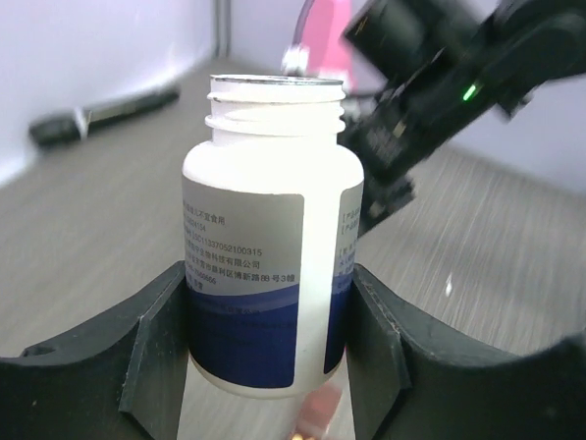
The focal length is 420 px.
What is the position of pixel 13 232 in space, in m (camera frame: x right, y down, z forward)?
(-0.343, 0.015, 0.501)

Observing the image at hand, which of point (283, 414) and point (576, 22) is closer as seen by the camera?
point (576, 22)

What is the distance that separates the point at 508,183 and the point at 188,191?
2.210ft

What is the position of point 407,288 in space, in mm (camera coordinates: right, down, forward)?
(135, 81, 510)

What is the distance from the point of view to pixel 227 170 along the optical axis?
100 millimetres

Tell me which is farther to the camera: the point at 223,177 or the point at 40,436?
the point at 223,177

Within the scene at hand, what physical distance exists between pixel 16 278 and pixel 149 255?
0.146 meters

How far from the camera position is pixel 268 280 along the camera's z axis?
104 mm

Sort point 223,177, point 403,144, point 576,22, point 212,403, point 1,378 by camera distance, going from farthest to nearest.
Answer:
point 212,403, point 403,144, point 576,22, point 223,177, point 1,378

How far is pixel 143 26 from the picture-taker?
67.5cm

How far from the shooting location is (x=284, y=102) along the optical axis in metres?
0.098

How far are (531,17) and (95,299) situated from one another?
454mm

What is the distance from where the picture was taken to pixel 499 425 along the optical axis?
5.2cm

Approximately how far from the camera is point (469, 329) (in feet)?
1.568

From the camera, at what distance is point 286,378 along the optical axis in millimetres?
113

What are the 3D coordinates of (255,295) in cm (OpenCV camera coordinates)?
(-0.9, 1.9, 10.5)

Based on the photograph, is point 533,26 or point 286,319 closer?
point 286,319

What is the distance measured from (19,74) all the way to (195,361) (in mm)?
572

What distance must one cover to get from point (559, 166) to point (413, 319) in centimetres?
72.4

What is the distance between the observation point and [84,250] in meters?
0.494

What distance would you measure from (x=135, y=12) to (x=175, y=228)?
1.208 ft

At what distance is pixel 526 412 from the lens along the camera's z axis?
0.154ft

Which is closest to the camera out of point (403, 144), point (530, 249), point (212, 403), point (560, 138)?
point (403, 144)
